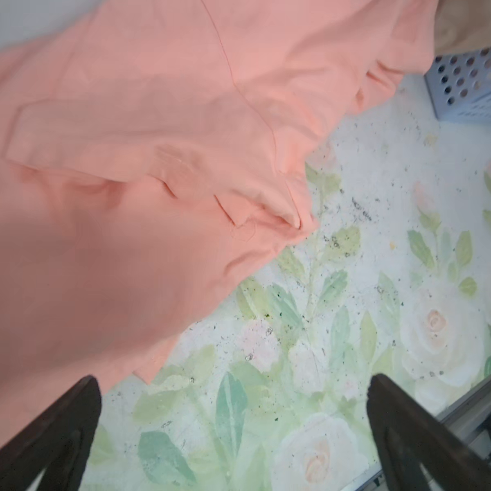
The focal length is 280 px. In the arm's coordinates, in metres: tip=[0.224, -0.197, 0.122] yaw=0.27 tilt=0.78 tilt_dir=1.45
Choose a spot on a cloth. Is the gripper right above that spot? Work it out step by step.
Cloth: pixel (75, 193)
Going straight down, the gripper lands at: (175, 351)
Gap right in the picture ≈ -0.073 m
Gap up in the picture ≈ 0.098 m
Picture right, in the arm's axes = (cos(yaw), sin(yaw)) = (cos(0.27), sin(0.27)) = (0.964, 0.267)
Picture up, in the arm's axes = (-sin(yaw), cos(yaw)) = (-0.267, 0.964)
Move = gap right · picture right + gap up · picture up = -0.073 · (0.964, 0.267) + 0.098 · (-0.267, 0.964) = (-0.097, 0.075) m
Target = tip + move = (0.224, -0.197) + (-0.097, 0.075) = (0.127, -0.122) m
Length of the move = √((-0.097)² + 0.075²) = 0.123 m
Lined up (within 0.02 m)? 0.123 ≥ 0.02, so no
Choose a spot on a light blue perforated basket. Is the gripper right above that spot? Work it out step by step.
Light blue perforated basket: pixel (487, 86)
Going straight down, the gripper lands at: (175, 351)
Gap right in the picture ≈ 0.343 m
Gap up in the picture ≈ 0.266 m
Picture right, in the arm's axes = (cos(yaw), sin(yaw)) = (cos(0.27), sin(0.27)) = (0.964, 0.267)
Picture up, in the arm's axes = (-sin(yaw), cos(yaw)) = (-0.267, 0.964)
Move = gap right · picture right + gap up · picture up = 0.343 · (0.964, 0.267) + 0.266 · (-0.267, 0.964) = (0.260, 0.348) m
Target = tip + move = (0.224, -0.197) + (0.260, 0.348) = (0.484, 0.151) m
Length of the move = √(0.260² + 0.348²) = 0.434 m
Lined up (within 0.02 m)? 0.434 ≥ 0.02, so no
